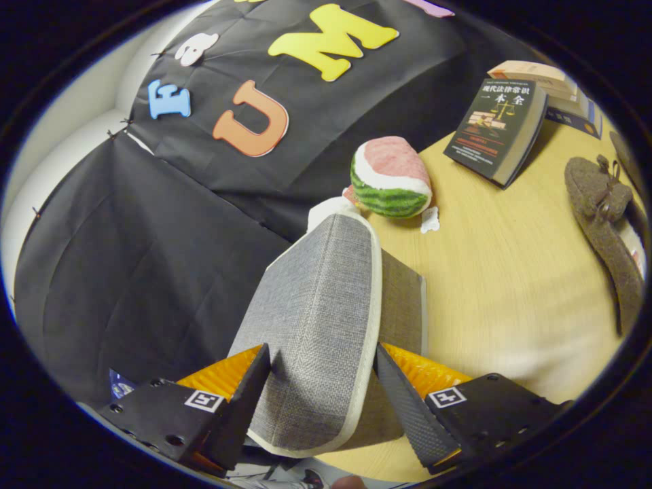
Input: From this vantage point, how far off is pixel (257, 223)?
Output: Estimated at 101.5 centimeters.
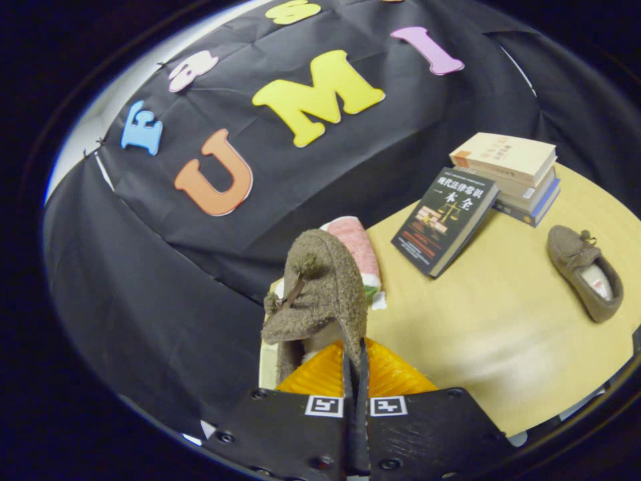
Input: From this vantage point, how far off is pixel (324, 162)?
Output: Estimated at 68.9 centimeters.
